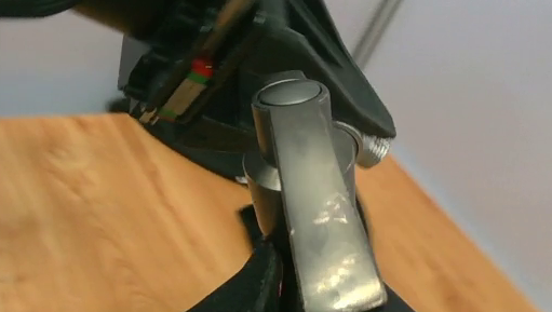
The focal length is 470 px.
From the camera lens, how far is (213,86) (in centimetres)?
16.5

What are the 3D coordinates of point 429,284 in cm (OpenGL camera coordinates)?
(21.1, -17.7, -60.9)

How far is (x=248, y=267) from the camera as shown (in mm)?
113

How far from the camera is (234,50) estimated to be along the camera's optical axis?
6.00 inches

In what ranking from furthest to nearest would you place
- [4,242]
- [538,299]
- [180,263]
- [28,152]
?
[538,299]
[28,152]
[180,263]
[4,242]

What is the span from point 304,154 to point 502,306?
0.655 m

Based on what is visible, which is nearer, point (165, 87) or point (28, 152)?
point (165, 87)

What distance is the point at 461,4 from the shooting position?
740 mm

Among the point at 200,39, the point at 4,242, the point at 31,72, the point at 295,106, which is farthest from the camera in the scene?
the point at 31,72

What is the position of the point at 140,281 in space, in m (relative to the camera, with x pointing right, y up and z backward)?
(-0.128, -0.121, -0.457)

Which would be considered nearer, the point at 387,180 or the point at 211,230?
the point at 211,230

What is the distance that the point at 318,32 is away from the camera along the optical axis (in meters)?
0.184

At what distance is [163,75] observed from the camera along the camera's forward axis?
16.6 cm

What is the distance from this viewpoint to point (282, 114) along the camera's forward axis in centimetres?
11.1

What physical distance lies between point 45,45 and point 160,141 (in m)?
0.166

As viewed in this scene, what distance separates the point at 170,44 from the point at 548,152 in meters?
0.660

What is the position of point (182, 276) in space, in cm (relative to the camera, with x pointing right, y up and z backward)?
(-9.3, -12.3, -47.7)

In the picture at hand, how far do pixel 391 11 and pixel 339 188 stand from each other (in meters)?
0.811

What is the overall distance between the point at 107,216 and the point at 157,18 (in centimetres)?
37.9

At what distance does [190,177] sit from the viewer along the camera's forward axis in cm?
59.5

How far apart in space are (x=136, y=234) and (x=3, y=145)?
0.563 ft

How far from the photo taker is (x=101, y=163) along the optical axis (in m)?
0.557

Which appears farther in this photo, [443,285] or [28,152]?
[443,285]
